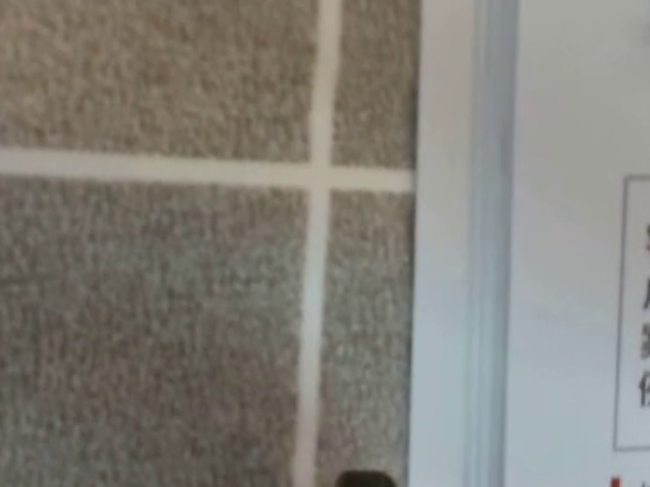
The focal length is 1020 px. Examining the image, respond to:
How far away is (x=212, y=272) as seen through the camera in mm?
128

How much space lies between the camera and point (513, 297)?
0.482 ft

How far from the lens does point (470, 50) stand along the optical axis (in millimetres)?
143

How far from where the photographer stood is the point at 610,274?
152 mm

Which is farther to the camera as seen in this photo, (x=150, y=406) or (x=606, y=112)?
(x=606, y=112)

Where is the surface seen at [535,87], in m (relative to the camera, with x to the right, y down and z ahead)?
(0.030, -0.022, 0.147)

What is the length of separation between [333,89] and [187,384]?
42 millimetres

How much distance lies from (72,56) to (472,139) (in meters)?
0.06

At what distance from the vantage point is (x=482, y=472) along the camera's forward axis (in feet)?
0.48

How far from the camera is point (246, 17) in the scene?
12.8 cm

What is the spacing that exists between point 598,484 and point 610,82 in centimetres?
5.9

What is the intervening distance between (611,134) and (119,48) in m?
0.07

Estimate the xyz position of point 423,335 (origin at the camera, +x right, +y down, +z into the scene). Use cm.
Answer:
(1.4, 1.3, 14.1)

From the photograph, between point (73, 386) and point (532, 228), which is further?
point (532, 228)

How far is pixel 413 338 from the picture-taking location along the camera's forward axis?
14.1cm

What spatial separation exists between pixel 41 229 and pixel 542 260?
0.07 metres

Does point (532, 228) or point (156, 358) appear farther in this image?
point (532, 228)

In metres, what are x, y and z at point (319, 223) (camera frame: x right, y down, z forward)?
(-0.001, -0.003, 0.134)

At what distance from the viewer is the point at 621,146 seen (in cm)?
15.1

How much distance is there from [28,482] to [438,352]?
5.8cm

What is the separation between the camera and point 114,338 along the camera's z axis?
122mm
